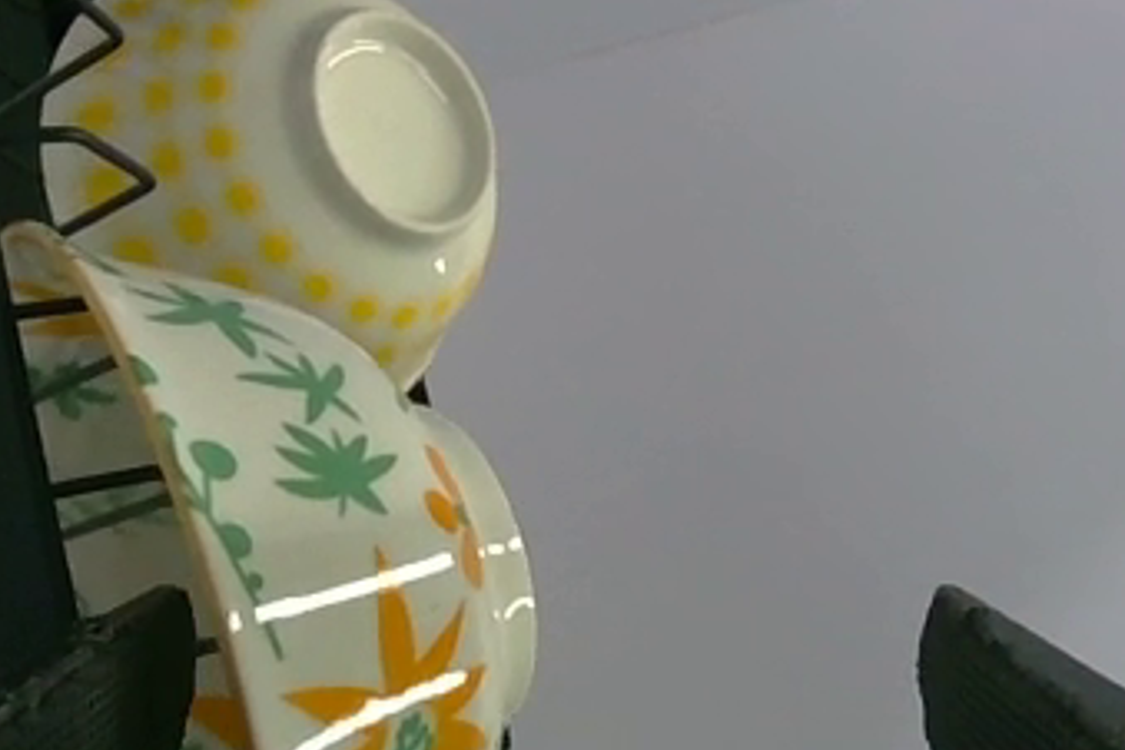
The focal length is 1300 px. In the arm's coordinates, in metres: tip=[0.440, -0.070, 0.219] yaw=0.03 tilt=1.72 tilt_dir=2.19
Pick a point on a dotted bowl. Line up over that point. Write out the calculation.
Dotted bowl: at (297, 150)
Going straight down, the gripper lands at: (417, 703)
Error right in the picture ~ -0.071 m
Error up in the picture ~ 0.142 m
Picture right, in the arm's axes = (cos(yaw), sin(yaw)) = (cos(0.03), sin(0.03)) = (1.000, 0.030)
Picture up, in the arm's axes = (-sin(yaw), cos(yaw)) = (-0.030, 1.000)
Move = error right * picture right + error up * picture up = -0.071 * (1.000, 0.030) + 0.142 * (-0.030, 1.000) = (-0.075, 0.140) m
Target = tip + move = (0.440, -0.070) + (-0.075, 0.140) = (0.365, 0.070) m
Distance to move = sqrt((-0.075)**2 + 0.140**2) = 0.159 m
Already lined up (within 0.02 m)? 0.159 >= 0.02, so no
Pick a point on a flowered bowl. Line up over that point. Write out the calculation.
Flowered bowl: at (330, 685)
Going straight down, the gripper lands at: (417, 703)
Error right in the picture ~ -0.008 m
Error up in the picture ~ -0.009 m
Picture right, in the arm's axes = (cos(yaw), sin(yaw)) = (cos(0.03), sin(0.03)) = (1.000, 0.030)
Picture up, in the arm's axes = (-sin(yaw), cos(yaw)) = (-0.030, 1.000)
Move = error right * picture right + error up * picture up = -0.008 * (1.000, 0.030) + (-0.009) * (-0.030, 1.000) = (-0.008, -0.009) m
Target = tip + move = (0.440, -0.070) + (-0.008, -0.009) = (0.432, -0.079) m
Distance to move = sqrt((-0.008)**2 + (-0.009)**2) = 0.012 m
Already lined up (within 0.02 m)? 0.012 < 0.02, so yes
